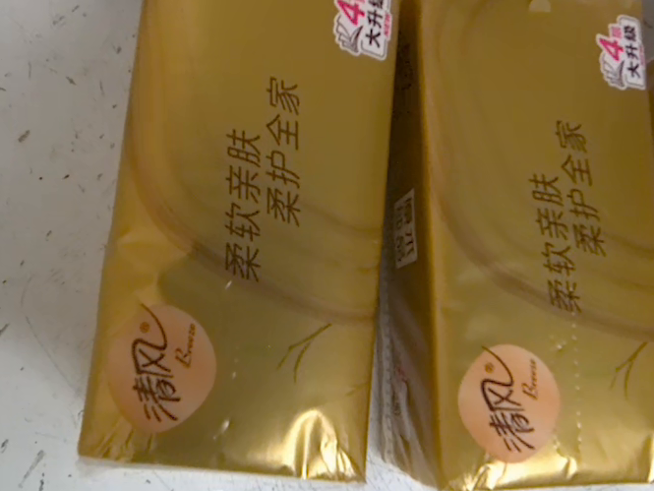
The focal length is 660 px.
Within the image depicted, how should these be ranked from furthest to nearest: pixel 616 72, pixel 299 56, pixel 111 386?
pixel 616 72 > pixel 299 56 > pixel 111 386

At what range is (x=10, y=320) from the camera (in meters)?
0.238

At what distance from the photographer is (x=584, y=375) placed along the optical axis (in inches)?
8.07

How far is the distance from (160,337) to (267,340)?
0.029 m

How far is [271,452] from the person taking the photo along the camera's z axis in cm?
18.1

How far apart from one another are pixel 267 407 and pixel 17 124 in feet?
0.496

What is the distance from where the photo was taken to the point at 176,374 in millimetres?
177

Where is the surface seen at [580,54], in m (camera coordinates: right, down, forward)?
(0.083, -0.059, 0.222)

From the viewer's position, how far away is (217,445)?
178 mm

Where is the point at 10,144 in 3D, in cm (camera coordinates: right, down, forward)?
(-12.3, -3.7, 24.7)

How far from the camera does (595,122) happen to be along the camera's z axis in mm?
219

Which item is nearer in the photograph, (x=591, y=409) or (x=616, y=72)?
(x=591, y=409)

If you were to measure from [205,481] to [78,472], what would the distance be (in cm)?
4.6

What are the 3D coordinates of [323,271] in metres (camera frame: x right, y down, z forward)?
(-0.002, 0.007, 0.191)

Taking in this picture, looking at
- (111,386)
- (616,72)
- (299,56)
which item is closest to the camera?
(111,386)

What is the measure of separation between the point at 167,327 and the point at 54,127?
116 mm

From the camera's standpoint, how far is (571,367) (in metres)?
0.204

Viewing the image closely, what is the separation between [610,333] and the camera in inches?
8.22

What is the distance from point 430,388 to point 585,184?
3.09 inches

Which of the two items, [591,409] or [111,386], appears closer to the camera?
[111,386]

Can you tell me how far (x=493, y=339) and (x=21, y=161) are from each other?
0.183m

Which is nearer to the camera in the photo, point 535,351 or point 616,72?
point 535,351

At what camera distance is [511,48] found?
0.219m
